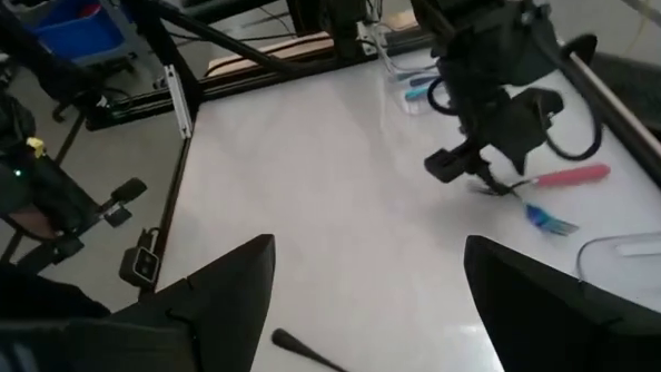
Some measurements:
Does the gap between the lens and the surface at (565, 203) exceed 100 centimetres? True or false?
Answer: False.
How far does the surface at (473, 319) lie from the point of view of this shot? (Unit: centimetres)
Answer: 42.2 centimetres.
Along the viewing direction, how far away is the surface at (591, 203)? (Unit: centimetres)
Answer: 48.2 centimetres.
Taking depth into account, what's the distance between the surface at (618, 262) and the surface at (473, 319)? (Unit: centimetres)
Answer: 19.1 centimetres.
